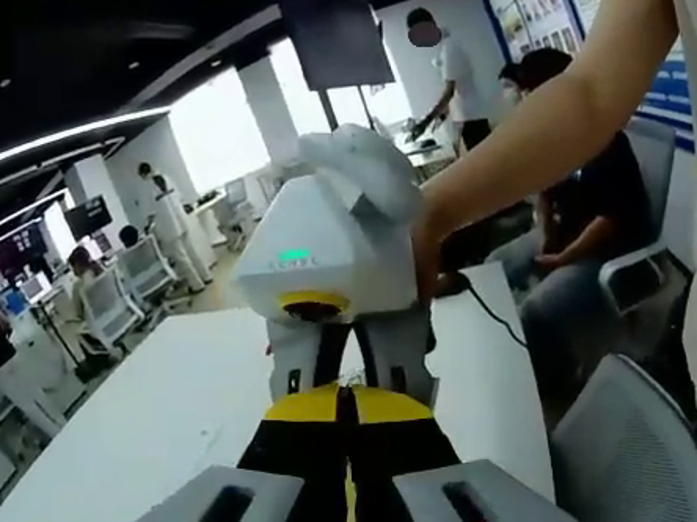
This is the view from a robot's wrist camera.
Looking through the camera, pixel (83, 306) is about 1.930 m away.
From the lens, pixel (222, 286) is about 3.583 m away.
From where the picture was taken, pixel (338, 152) is about 0.126 m away.
